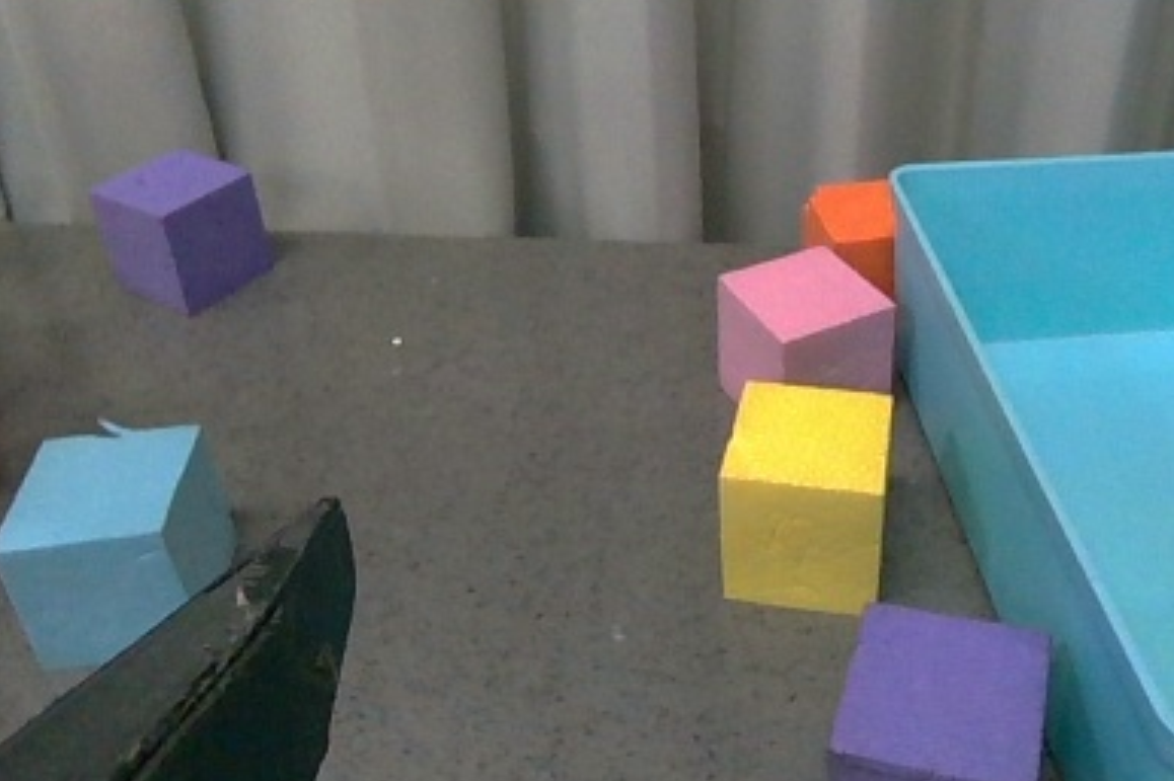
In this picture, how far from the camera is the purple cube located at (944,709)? The z-distance from the camera to the purple cube located at (944,709) is 34.1 centimeters.
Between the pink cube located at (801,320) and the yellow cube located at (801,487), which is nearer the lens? The yellow cube located at (801,487) and the pink cube located at (801,320) differ in depth, and the closer of them is the yellow cube.
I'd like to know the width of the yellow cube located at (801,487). The yellow cube located at (801,487) has a width of 5.7 centimeters.
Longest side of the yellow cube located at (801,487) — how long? Based on the photo, the length of the yellow cube located at (801,487) is estimated at 8.1 centimeters.
